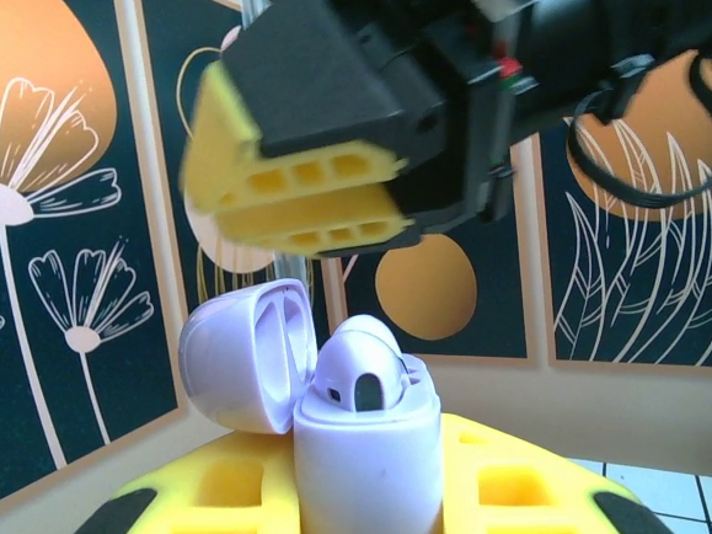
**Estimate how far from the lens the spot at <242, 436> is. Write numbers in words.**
three inches

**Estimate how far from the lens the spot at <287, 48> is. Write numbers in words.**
five inches

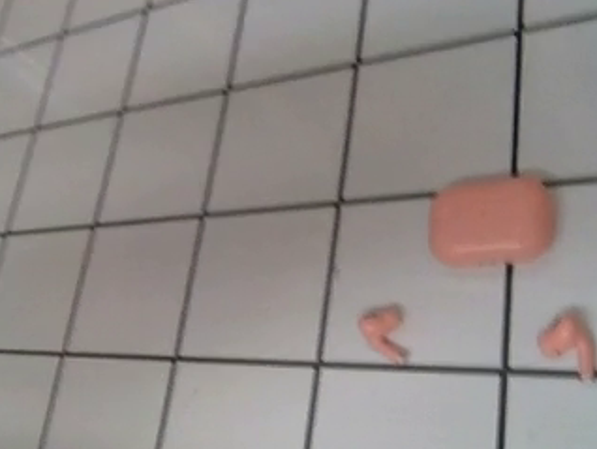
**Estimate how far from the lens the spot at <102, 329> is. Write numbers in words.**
twenty inches

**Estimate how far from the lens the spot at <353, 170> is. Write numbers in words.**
eighteen inches

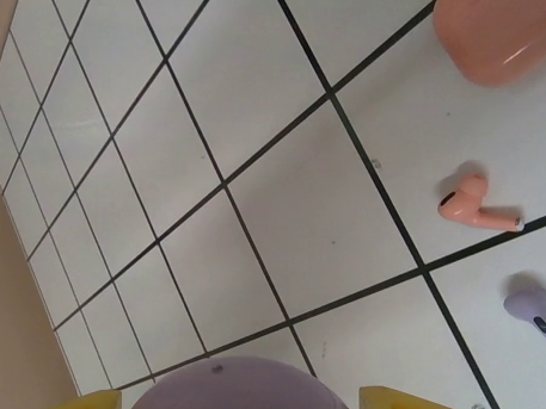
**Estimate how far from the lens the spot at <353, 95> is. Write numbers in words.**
ten inches

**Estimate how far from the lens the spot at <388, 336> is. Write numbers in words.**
ten inches

